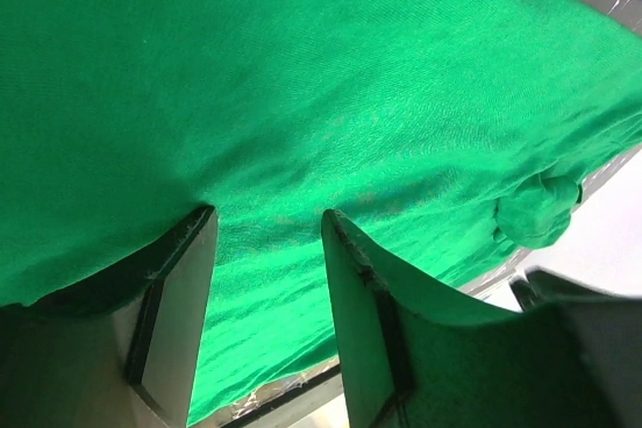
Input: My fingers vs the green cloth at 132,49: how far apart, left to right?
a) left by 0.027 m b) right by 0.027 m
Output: a
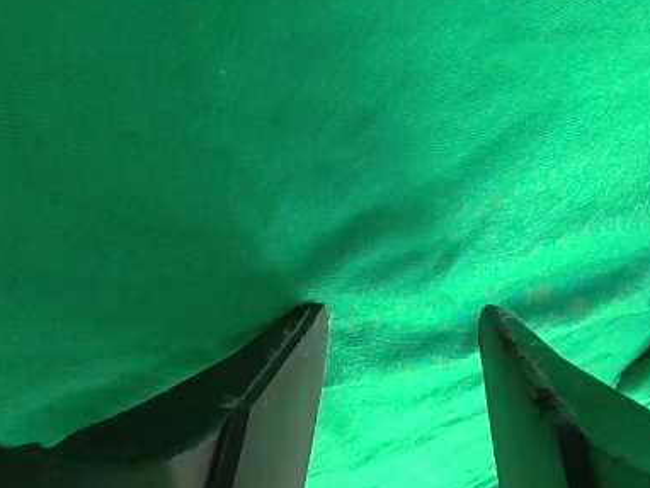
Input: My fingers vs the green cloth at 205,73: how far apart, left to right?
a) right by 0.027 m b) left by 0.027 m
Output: b
